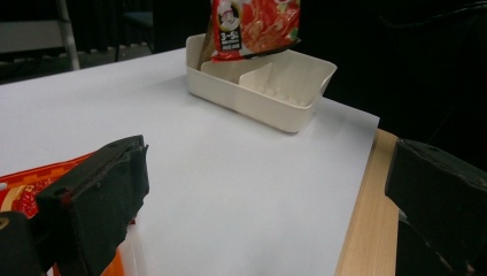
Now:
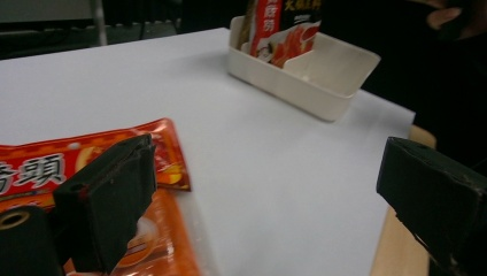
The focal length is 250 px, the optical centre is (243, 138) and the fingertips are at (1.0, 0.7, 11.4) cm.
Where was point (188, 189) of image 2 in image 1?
[132, 221]
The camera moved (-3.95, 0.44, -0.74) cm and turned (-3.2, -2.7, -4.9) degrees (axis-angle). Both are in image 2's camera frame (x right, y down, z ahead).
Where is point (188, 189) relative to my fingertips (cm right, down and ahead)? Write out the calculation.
Match in image 1: (132, 221)
Lens distortion: small
Corrected for the turn = (132, 221) rotated by (3.2, 2.7, 4.9) degrees = (142, 195)
Disparity in x = 142 - 188 = -46 px
Pixels from centre = 142 - 243 = -101 px
Depth = (focal length · move right - pixels from centre · move ahead) / disparity = (250 · (-3.95) - (-101) · (-0.74)) / (-46) = (-987.5 - 74.74) / (-46) = -1062.24 / (-46) = 23.1 cm
Right of the camera = (x - centre x) · depth / focal length = (188 - 243) · 23.1 / 250 = -5.1 cm
Down from the camera = (y - centre y) · depth / focal length = (189 - 138) · 23.1 / 250 = 4.7 cm
From the fingertips = (right, down, depth) - fingertips = (-5.1, 4.7, 23.1) - (1.0, 0.7, 11.4) = (-6.1, 4.0, 11.7) cm
Between the fingers? no
